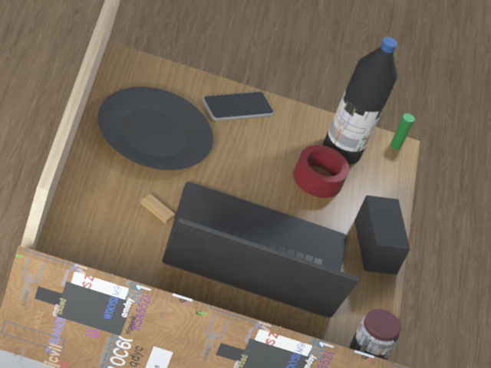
the cylinder at pixel (402, 131) distance from lens = 3.68 metres
the box at pixel (381, 234) observed depth = 3.39 metres
the laptop at pixel (257, 259) z distance from camera = 3.14 metres
camera range to point (102, 92) = 3.58 metres
depth reading for point (314, 228) = 3.45 metres
point (198, 148) distance from viewpoint = 3.52 metres
